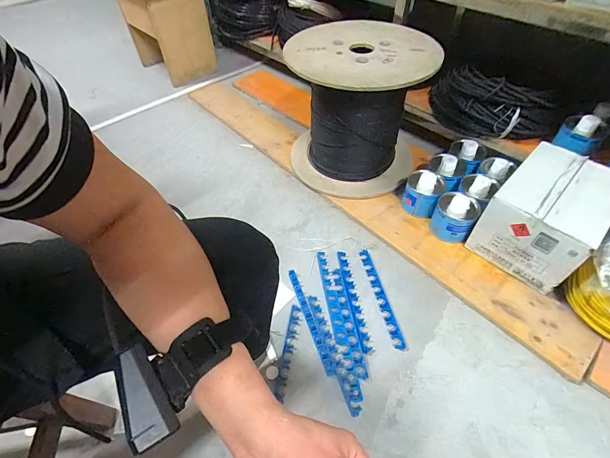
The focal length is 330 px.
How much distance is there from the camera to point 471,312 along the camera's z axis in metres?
0.740

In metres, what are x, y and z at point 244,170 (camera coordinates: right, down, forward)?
(-0.197, -0.194, 1.088)

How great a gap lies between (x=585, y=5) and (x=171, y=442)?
1.194 meters

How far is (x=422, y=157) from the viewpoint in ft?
3.437

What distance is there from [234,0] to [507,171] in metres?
1.287

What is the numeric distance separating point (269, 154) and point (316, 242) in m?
0.390

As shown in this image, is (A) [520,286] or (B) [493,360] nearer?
(B) [493,360]

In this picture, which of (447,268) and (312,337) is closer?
(312,337)

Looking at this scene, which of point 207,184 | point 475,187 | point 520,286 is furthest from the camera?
point 207,184

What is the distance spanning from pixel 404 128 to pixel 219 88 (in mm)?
804

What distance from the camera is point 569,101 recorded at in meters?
0.848

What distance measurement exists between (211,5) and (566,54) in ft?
4.720

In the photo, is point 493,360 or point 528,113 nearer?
point 493,360

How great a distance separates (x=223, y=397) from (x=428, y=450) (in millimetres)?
514

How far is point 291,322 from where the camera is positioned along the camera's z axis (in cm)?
72.7

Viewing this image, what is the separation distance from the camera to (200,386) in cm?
24.6

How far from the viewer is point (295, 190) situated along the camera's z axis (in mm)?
1007

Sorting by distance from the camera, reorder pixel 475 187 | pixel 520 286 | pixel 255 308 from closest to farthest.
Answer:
pixel 255 308
pixel 520 286
pixel 475 187

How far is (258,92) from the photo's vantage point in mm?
1402

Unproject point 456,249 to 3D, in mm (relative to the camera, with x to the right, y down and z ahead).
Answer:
(381, 52, 831)

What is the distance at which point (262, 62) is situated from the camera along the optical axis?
1515mm

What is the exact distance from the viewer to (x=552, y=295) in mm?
740

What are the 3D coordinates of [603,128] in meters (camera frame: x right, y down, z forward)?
(0.754, -0.255, 0.835)
